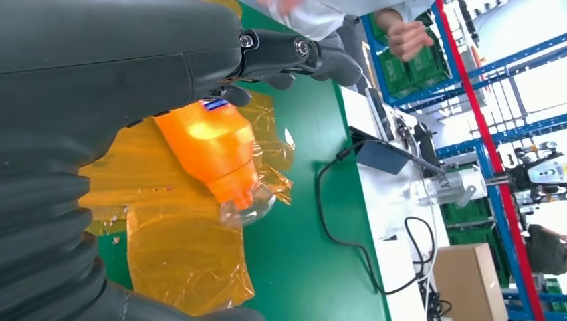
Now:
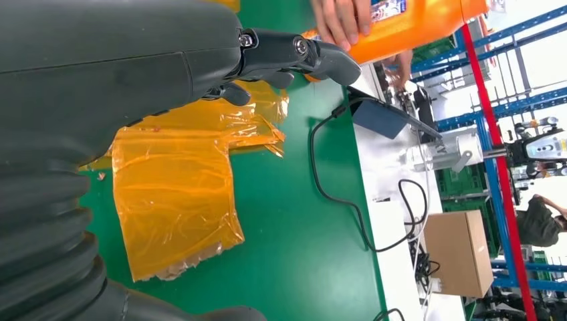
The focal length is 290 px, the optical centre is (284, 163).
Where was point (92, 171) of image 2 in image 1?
[107, 235]
